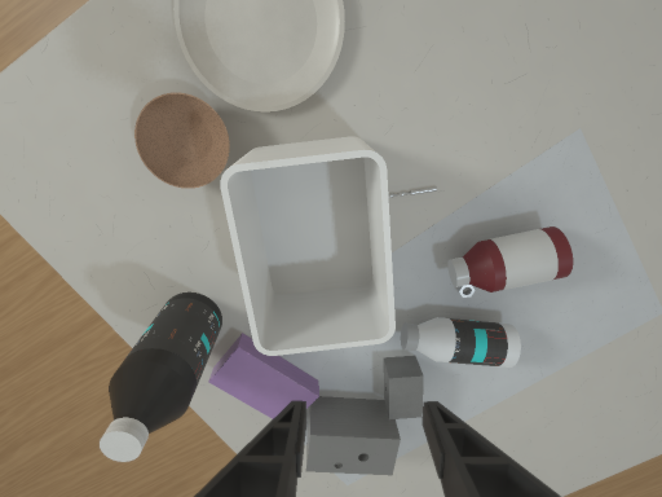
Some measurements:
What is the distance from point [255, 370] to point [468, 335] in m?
0.244

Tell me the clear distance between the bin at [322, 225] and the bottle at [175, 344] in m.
0.064

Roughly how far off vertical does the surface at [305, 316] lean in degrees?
0

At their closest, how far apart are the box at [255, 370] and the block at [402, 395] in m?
0.082

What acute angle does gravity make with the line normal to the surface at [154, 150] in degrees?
53

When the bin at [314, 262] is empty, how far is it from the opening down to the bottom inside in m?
0.106

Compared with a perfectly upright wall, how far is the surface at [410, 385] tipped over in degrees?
90

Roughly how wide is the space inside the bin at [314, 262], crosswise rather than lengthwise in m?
0.114

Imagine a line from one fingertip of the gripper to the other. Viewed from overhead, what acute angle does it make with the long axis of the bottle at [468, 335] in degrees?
8

